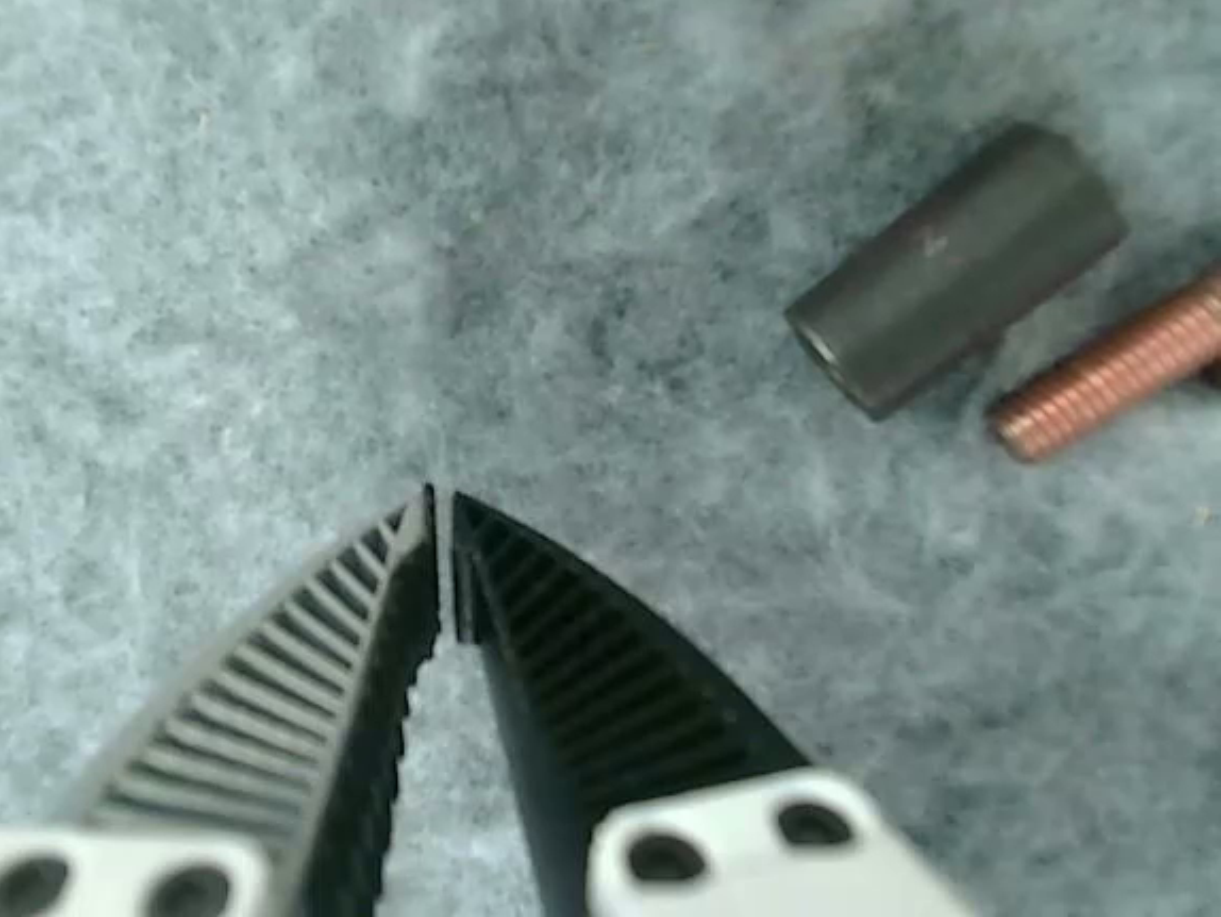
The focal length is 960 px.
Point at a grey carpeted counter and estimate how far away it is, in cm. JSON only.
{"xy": [179, 154], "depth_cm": 12.0}
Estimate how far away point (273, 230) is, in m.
0.122
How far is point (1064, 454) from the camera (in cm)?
12.6
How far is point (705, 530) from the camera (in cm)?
13.1
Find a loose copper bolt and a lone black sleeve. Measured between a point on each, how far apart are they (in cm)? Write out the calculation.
Loose copper bolt: pixel (1113, 390), depth: about 11.4 cm
Lone black sleeve: pixel (954, 267), depth: about 10.6 cm
Difference in the image plane: about 2.6 cm
Depth difference = 11.4 - 10.6 = 0.8 cm
Total distance = sqrt(difference in the image plane^2 + depth difference^2) = sqrt(2.6^2 + 0.8^2) = 2.7 cm
